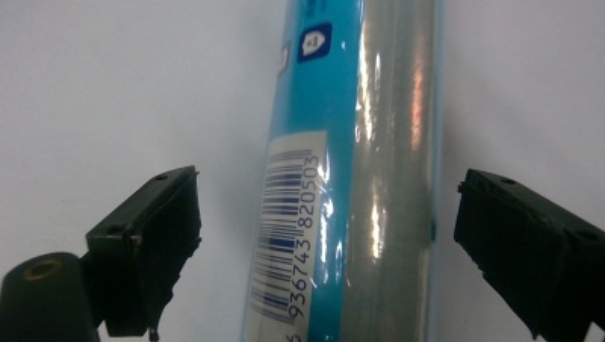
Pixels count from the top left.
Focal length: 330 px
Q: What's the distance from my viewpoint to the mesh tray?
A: I can't spot any mesh tray.
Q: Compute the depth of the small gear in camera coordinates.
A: I don't see the small gear anywhere in the frame.
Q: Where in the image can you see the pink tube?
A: This photo doesn't show any pink tube.
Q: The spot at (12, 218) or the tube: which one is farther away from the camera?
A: The spot at (12, 218)
